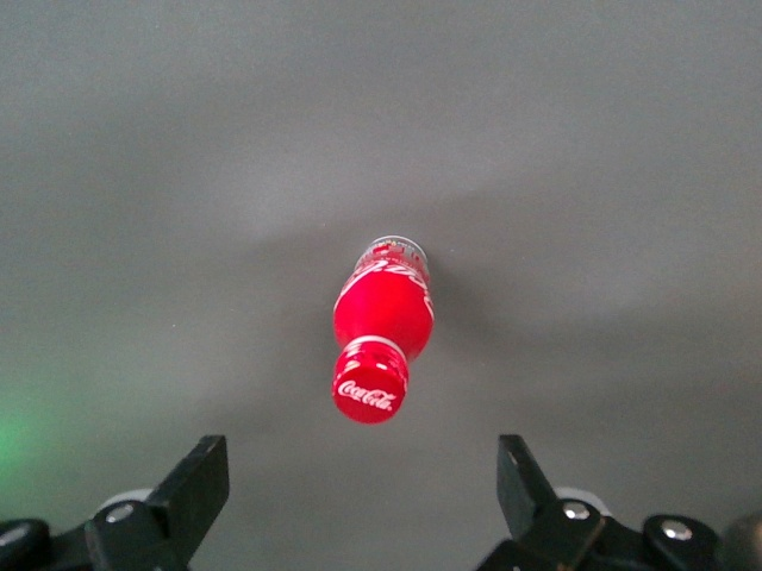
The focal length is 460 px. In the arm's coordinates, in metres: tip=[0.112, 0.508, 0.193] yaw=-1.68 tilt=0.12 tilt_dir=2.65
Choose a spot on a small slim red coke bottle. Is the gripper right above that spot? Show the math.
Small slim red coke bottle: at (382, 309)
Going straight down, the gripper lands at: (363, 415)
Offset right in the picture: about 0.005 m
Offset up in the picture: about 0.027 m
Picture right, in the arm's axes = (cos(yaw), sin(yaw)) = (cos(-1.68), sin(-1.68)) = (-0.109, -0.994)
Picture up, in the arm's axes = (-sin(yaw), cos(yaw)) = (0.994, -0.109)
Move = offset right * picture right + offset up * picture up = 0.005 * (-0.109, -0.994) + 0.027 * (0.994, -0.109) = (0.026, -0.008) m
Goal = tip + move = (0.112, 0.508) + (0.026, -0.008) = (0.138, 0.500) m
Distance to move = sqrt(0.026^2 + (-0.008)^2) = 0.027 m
Lined up (within 0.02 m)? 0.027 >= 0.02, so no
